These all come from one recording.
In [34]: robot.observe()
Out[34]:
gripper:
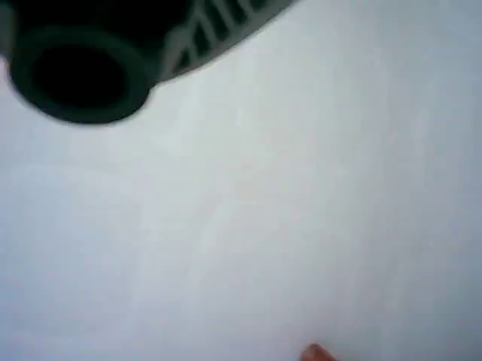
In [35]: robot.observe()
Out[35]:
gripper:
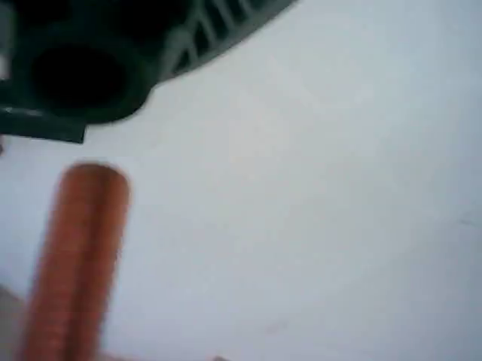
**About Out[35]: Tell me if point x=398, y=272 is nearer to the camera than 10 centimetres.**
no

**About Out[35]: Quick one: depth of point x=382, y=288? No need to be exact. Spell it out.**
twenty-three centimetres

